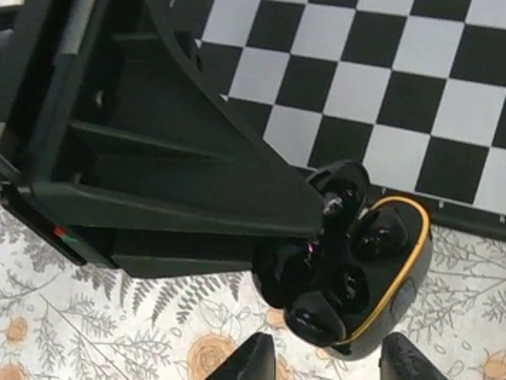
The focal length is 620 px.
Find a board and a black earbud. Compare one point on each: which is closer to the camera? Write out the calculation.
Board: pixel (410, 40), depth ≈ 37.5 cm
Black earbud: pixel (380, 235), depth ≈ 18.7 cm
Compare the depths: 18.7 < 37.5
Closer: black earbud
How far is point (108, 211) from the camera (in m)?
0.180
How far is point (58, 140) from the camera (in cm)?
17.7
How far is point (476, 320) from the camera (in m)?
0.358
